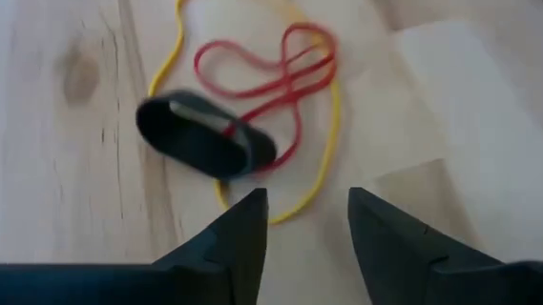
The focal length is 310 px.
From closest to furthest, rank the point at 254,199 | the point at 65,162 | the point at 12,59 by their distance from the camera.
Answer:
the point at 254,199, the point at 65,162, the point at 12,59

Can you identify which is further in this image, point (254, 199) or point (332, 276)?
point (332, 276)

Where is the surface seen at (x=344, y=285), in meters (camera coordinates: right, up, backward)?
(0.027, -0.049, -0.112)

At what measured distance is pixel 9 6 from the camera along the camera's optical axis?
168mm

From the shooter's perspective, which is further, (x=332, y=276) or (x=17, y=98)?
(x=17, y=98)

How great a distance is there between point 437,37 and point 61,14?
0.195m

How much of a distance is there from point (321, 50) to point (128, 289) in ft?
0.451

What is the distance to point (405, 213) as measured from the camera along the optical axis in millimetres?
82

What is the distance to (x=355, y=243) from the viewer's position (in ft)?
0.319

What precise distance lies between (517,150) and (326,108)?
8.4 cm

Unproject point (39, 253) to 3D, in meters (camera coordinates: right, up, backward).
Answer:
(-0.089, -0.038, -0.121)

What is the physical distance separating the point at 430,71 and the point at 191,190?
4.83 inches

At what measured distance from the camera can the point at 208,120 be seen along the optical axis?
11.8cm

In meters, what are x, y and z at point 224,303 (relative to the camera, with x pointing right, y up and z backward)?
(-0.008, -0.026, -0.054)

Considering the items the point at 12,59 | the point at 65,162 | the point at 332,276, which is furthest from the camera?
the point at 12,59

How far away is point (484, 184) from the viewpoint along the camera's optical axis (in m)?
0.124

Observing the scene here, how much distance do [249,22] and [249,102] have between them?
4.7 cm

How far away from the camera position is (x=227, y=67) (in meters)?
0.149

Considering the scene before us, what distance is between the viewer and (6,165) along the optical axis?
135mm

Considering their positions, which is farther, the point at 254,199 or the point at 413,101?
the point at 413,101

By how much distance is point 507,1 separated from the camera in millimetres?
158

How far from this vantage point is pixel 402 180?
0.125m
